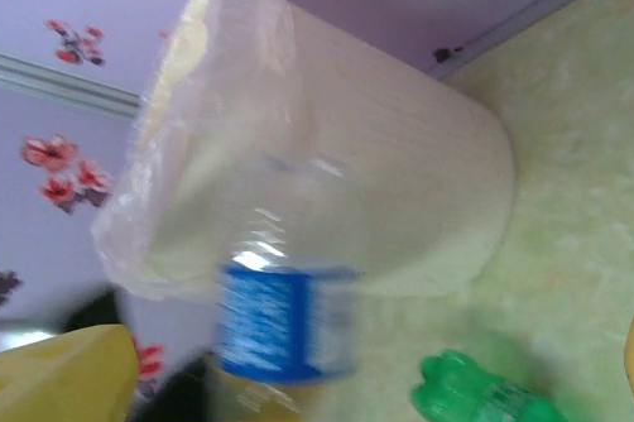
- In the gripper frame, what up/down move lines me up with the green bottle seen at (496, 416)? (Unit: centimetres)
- 24.5cm down
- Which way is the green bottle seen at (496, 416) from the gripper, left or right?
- Right
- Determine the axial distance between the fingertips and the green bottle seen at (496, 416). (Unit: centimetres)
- 16.8cm
